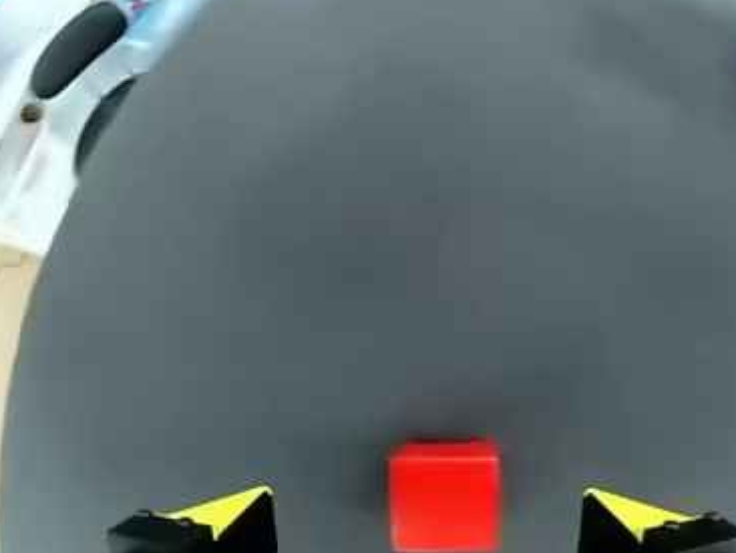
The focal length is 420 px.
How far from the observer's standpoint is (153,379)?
0.567 ft

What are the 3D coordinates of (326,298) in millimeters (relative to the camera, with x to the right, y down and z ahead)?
(-16, 8, 160)

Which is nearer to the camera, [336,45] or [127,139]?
[336,45]

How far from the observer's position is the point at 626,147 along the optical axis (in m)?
0.146

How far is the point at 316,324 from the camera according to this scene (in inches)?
6.24

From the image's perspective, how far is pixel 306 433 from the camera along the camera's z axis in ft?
0.490

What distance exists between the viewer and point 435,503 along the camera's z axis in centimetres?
10.4

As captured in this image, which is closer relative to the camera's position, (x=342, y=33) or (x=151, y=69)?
(x=342, y=33)

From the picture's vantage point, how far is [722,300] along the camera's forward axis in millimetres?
121

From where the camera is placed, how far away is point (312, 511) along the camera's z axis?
0.463 ft

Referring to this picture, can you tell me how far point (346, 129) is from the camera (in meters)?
0.178

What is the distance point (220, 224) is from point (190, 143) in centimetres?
5.8

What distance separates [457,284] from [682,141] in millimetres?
121

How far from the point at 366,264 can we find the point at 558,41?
14.2 cm

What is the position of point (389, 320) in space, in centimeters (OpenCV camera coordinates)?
(0.8, 1.6, 15.2)

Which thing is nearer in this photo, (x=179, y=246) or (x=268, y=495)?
(x=268, y=495)

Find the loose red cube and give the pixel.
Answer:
[445, 493]

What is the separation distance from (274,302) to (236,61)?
0.146 meters
